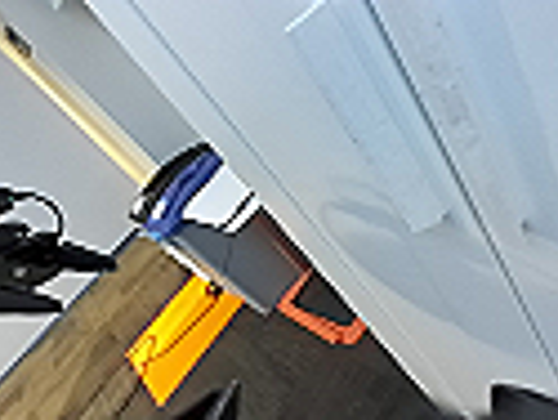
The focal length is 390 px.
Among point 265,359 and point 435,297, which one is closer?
point 435,297

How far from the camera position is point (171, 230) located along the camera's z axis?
1.445 metres

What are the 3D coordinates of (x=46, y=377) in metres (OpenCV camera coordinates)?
(-1.505, 1.090, 2.599)

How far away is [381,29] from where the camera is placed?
240mm

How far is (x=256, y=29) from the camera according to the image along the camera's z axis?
1.045 ft

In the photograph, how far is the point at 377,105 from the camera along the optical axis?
11.06 inches

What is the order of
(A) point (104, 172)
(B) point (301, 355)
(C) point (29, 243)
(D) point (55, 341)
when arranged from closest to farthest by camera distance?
(C) point (29, 243)
(B) point (301, 355)
(A) point (104, 172)
(D) point (55, 341)

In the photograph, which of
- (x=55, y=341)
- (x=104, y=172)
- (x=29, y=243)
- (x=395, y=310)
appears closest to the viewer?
(x=29, y=243)

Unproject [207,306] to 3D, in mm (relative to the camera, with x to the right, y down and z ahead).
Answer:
(-375, 509, 2083)

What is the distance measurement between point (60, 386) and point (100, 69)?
1.897m

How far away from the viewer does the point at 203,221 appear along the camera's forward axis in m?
1.262

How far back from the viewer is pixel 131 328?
239.1 cm

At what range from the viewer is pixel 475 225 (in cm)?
32.4

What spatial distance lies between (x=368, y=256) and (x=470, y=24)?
372 mm

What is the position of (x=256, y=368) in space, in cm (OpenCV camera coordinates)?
(-8.9, 64.5, 158.3)

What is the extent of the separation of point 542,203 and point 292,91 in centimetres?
22.0

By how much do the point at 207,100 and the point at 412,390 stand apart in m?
1.056

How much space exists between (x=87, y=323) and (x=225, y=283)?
65.01 inches

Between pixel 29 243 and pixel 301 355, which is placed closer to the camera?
pixel 29 243

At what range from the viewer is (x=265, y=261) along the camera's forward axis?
1.683 m

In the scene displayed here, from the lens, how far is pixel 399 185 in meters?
0.313

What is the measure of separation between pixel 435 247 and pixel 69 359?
2.835 meters

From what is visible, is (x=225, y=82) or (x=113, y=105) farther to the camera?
(x=113, y=105)
